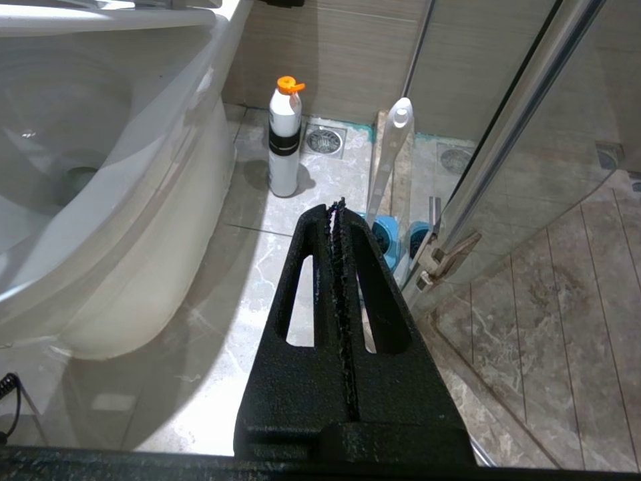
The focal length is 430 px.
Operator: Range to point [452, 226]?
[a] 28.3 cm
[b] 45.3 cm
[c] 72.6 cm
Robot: [b]
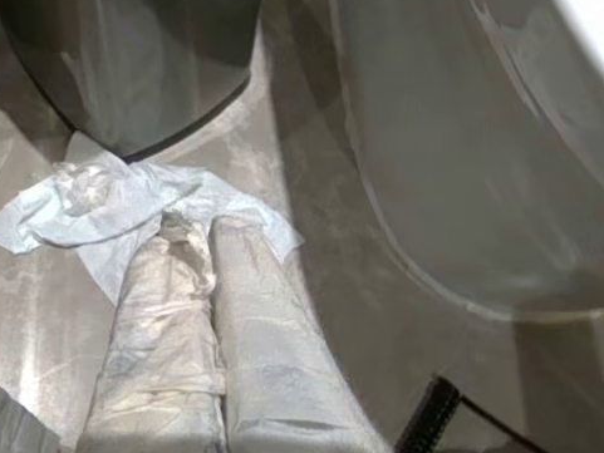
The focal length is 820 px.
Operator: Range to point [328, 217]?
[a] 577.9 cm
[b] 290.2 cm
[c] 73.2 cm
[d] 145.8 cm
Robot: [c]
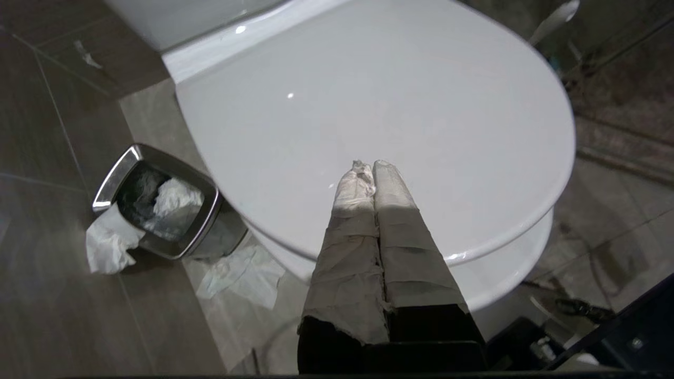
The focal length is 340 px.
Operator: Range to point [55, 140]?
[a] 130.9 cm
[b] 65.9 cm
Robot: [b]
